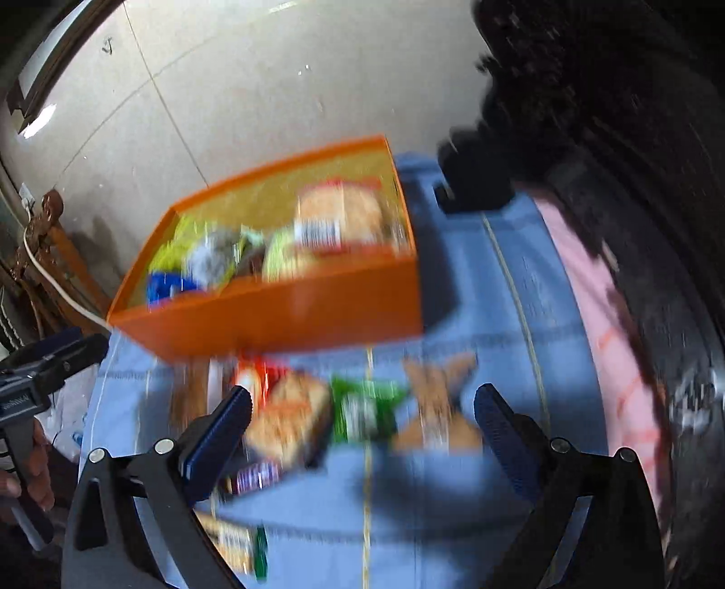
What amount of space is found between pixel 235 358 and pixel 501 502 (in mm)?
283

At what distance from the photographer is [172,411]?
8.76 inches

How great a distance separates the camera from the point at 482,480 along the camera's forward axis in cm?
17.5

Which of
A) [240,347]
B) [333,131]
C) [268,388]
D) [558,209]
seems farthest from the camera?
[333,131]

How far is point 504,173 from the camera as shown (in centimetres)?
29.1

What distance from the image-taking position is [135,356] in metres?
0.331

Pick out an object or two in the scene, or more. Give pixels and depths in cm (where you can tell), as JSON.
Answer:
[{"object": "blue cloth", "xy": [435, 290], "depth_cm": 28.6}, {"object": "pale floor", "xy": [281, 82], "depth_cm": 27.7}, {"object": "dark furniture", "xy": [635, 136]}]

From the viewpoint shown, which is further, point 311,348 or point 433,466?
point 311,348

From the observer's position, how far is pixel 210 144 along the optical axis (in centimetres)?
34.4

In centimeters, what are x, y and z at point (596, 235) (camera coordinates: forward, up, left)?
(21.2, 7.5, -24.5)

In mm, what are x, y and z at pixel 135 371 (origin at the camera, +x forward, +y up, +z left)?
(314, -100, 354)

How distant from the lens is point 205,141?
0.337 metres

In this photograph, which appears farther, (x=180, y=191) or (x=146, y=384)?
(x=180, y=191)

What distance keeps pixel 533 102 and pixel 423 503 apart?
419 mm

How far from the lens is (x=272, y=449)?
7.31 inches

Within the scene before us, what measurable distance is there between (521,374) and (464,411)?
63 millimetres

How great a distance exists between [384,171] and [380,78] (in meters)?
0.140

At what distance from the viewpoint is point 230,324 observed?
0.747 ft
